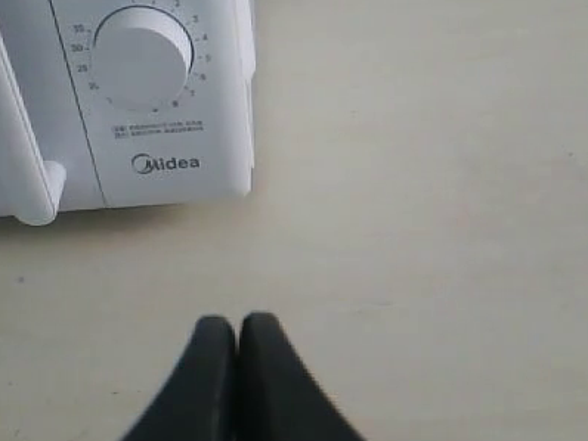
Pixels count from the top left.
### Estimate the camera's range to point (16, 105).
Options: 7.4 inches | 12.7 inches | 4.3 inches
12.7 inches

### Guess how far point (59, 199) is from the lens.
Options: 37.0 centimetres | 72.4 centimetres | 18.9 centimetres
37.0 centimetres

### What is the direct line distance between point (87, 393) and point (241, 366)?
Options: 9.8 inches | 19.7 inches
9.8 inches

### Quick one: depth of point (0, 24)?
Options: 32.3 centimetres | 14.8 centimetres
32.3 centimetres

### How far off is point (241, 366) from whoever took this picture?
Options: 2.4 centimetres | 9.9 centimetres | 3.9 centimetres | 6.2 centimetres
9.9 centimetres

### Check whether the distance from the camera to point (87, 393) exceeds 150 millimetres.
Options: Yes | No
Yes

